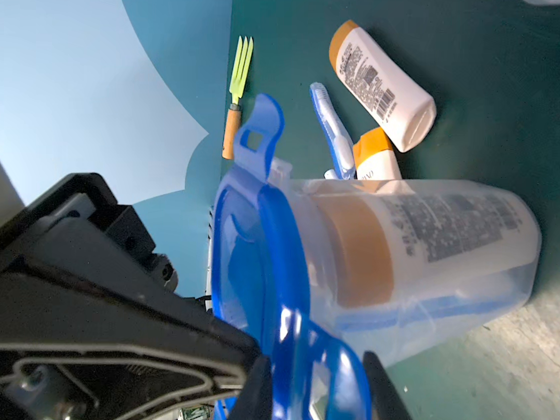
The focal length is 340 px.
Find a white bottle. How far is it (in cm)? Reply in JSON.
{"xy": [399, 104], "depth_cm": 21.7}
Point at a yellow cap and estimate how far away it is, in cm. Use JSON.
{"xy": [349, 25], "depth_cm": 27.6}
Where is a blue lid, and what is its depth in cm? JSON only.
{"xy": [286, 331], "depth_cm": 8.8}
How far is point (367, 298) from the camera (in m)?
0.111
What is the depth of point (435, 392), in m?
0.228
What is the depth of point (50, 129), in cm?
59.0
